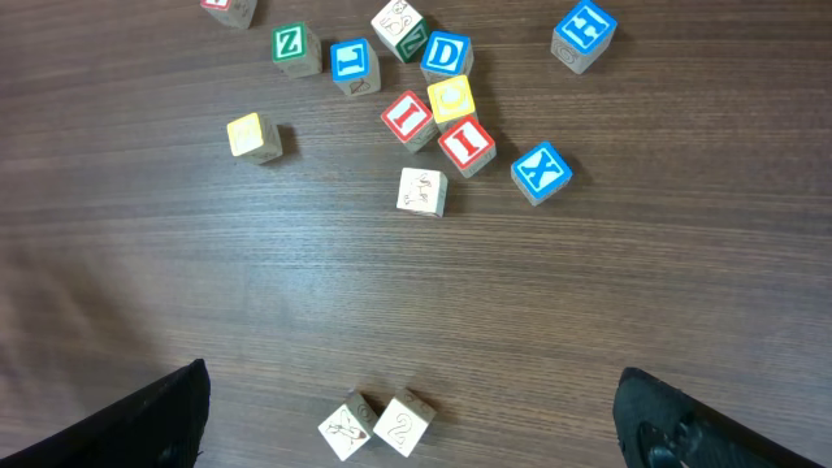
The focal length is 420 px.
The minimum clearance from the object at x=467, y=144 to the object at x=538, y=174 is 18 millimetres.
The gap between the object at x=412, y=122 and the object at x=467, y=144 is 14 millimetres.
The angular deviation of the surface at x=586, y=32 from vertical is 90 degrees.
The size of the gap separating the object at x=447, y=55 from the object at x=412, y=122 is 16 millimetres.
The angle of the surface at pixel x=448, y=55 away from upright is 89 degrees.
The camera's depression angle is 76 degrees.
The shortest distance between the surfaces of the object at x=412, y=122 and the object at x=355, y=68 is 32 millimetres.
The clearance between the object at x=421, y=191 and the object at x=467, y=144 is 11 millimetres.
